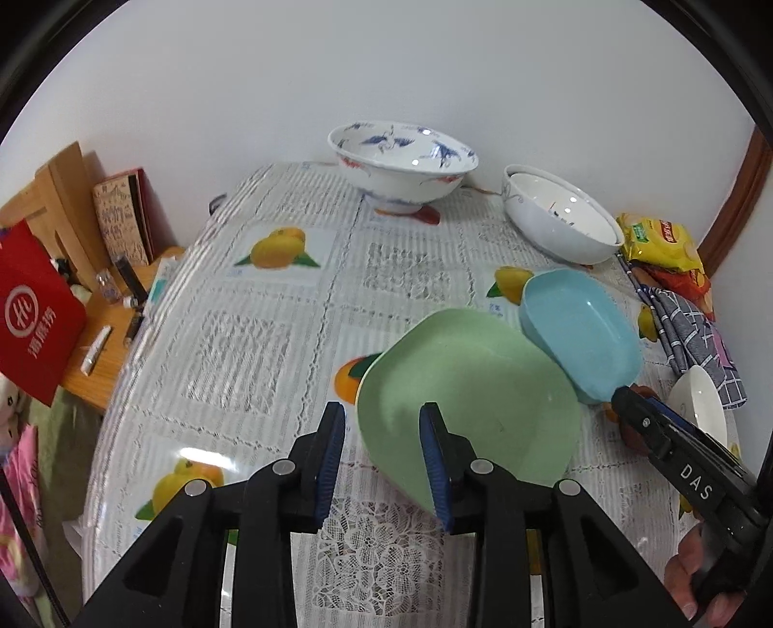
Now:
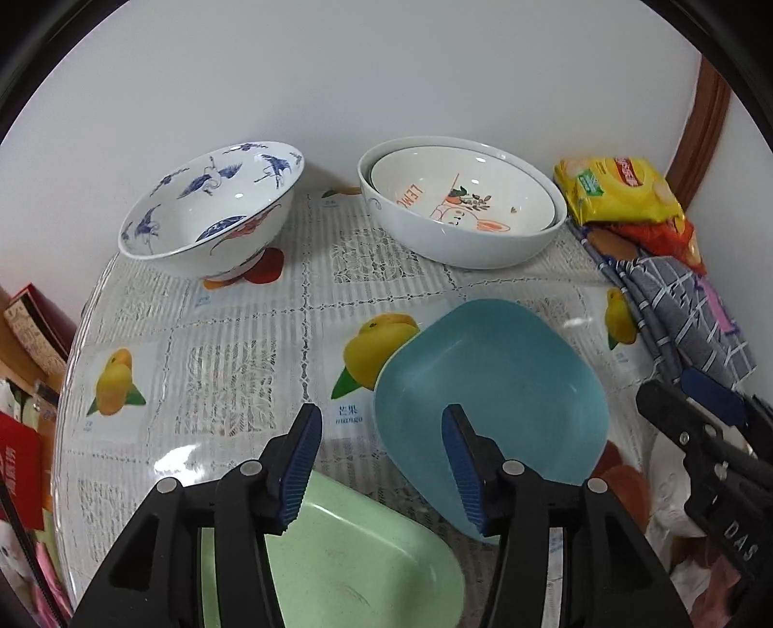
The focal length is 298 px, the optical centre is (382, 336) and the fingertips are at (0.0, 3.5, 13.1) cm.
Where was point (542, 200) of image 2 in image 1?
[609, 232]
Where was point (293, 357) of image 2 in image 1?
[457, 269]
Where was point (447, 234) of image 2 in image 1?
[561, 228]
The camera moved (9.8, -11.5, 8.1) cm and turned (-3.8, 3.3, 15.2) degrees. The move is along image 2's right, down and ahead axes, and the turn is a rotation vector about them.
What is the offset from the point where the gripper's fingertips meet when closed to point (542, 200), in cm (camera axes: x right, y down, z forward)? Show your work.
Same point in image 1: (609, 232)
Lens distortion: too large to triangulate
Depth by eye ≈ 24.0 cm
Right of the camera ≈ 15.8 cm
Down from the camera ≈ -13.4 cm
From the fingertips = (right, down, depth) - fingertips = (15.8, -13.4, 24.0) - (0.0, 3.5, 13.1) = (15.8, -16.9, 10.9) cm
Between the fingers? no
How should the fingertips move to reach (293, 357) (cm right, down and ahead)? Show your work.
Same point in image 1: (457, 269)
Lens distortion: small
Corrected for the turn = (457, 269) rotated by (3.8, -3.3, -15.2) degrees = (418, 234)
Shift in x = 418 - 293 = 125 px
Pixels from centre = 418 - 382 = 36 px
Depth = (focal length · move right - pixels from centre · move ahead) / shift = (298 · 9.8 - 36 · 8.1) / 125 = (2920.4 - 291.6) / 125 = 2628.8 / 125 = 21.0 cm
Right of the camera = (x - centre x) · depth / focal length = (293 - 382) · 21.0 / 298 = -6.3 cm
Down from the camera = (y - centre y) · depth / focal length = (357 - 336) · 21.0 / 298 = 1.5 cm
From the fingertips = (right, down, depth) - fingertips = (-6.3, 1.5, 21.0) - (0.0, 3.5, 13.1) = (-6.3, -2.0, 7.9) cm
Between the fingers? no
